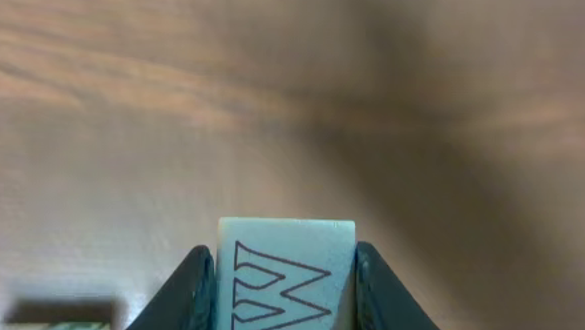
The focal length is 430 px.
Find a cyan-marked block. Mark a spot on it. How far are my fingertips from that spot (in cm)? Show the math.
Where the fingertips would meet: at (275, 283), depth ~ 9.5 cm
Cyan-marked block: at (285, 313), depth ~ 8.6 cm
Ahead = object depth - fingertip depth = 8.6 - 9.5 = -0.9 cm
Right of the fingertips ~ 0.2 cm
Down from the fingertips ~ 0.3 cm
Total distance = sqrt(ahead**2 + right**2 + down**2) = sqrt((-0.9)**2 + 0.2**2 + 0.3**2) = 1.0 cm
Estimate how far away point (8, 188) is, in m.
0.250
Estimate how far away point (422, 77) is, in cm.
29.2
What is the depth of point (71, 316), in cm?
23.7
